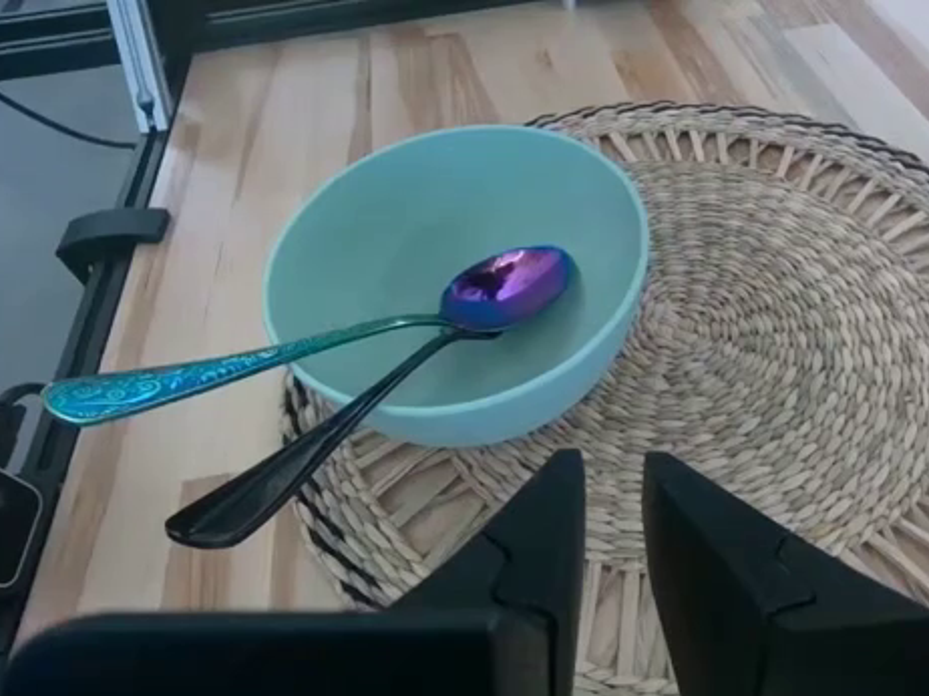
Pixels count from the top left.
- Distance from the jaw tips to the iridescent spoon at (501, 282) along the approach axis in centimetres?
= 18.1
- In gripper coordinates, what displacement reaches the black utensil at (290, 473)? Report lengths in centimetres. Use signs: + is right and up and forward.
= [-8.0, -3.1, 5.4]
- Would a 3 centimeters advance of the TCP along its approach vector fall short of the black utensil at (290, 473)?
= yes
